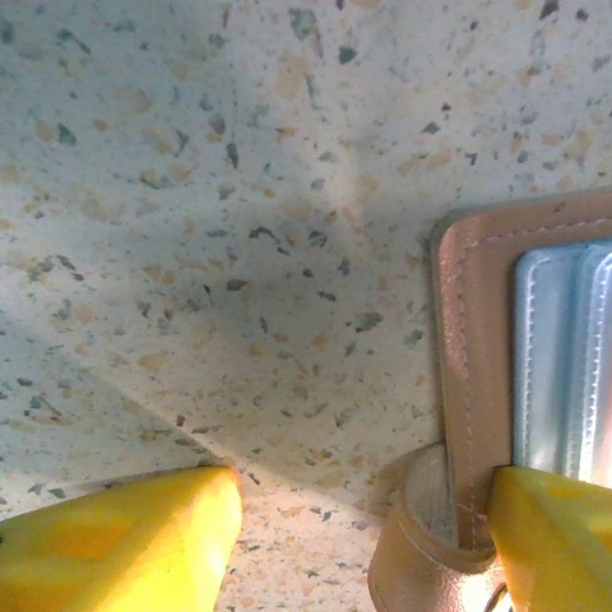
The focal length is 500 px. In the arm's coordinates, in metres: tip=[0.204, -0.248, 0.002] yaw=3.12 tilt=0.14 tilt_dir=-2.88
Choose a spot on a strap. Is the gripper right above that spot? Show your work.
Strap: pixel (422, 573)
Where the gripper would land: (362, 487)
Offset right in the picture ~ 0.009 m
Offset up in the picture ~ -0.013 m
Picture right, in the arm's axes = (cos(yaw), sin(yaw)) = (cos(3.12), sin(3.12)) = (-1.000, 0.022)
Picture up, in the arm's axes = (-sin(yaw), cos(yaw)) = (-0.022, -1.000)
Move = offset right * picture right + offset up * picture up = 0.009 * (-1.000, 0.022) + (-0.013) * (-0.022, -1.000) = (-0.009, 0.013) m
Goal = tip + move = (0.204, -0.248) + (-0.009, 0.013) = (0.195, -0.235) m
Length of the move = sqrt((-0.009)**2 + 0.013**2) = 0.016 m
Lined up (within 0.02 m)? 0.016 < 0.02, so yes
